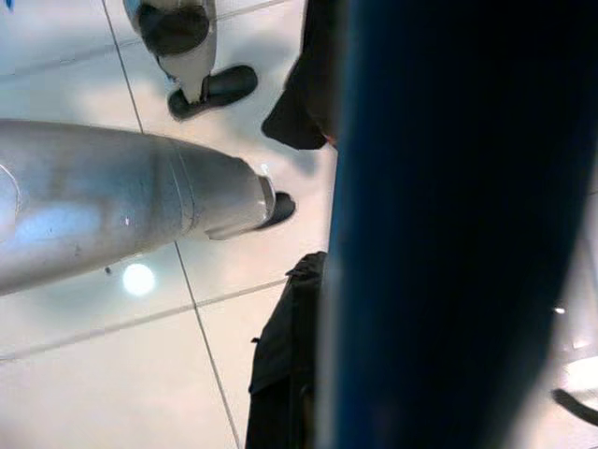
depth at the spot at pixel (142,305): 72.7 centimeters.
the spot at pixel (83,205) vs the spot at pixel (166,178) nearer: The spot at pixel (83,205).
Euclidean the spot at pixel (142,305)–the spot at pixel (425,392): 72.0 centimeters.
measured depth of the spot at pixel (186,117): 68.7 centimeters.
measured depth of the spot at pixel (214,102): 67.1 centimeters.
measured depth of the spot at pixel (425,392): 10.4 centimeters.
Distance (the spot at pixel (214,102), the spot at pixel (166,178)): 48.7 centimeters.
